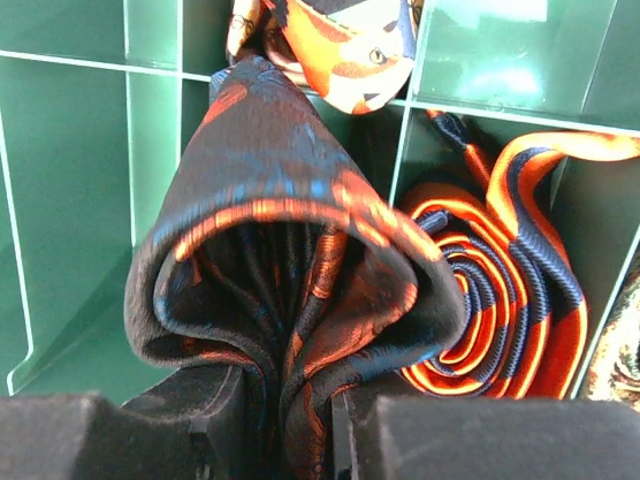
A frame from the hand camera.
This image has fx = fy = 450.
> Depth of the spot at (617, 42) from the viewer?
14.5 centimetres
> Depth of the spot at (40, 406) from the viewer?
3.3 centimetres
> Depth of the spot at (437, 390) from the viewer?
15.3 centimetres
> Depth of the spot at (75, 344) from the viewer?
18.0 centimetres
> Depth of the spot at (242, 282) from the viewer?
10.1 centimetres
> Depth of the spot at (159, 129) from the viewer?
19.5 centimetres
